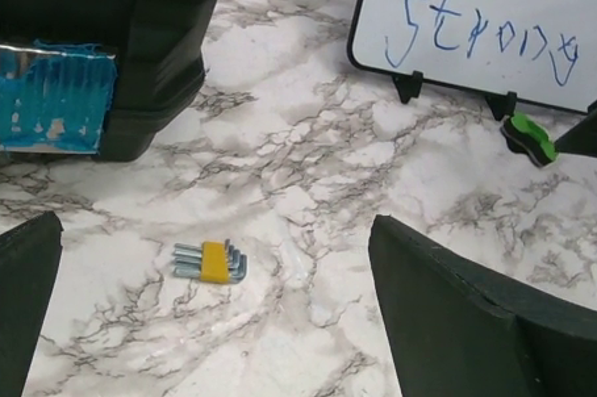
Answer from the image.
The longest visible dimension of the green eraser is 0.08 m.
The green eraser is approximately 0.04 m in width.
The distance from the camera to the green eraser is 0.64 m.
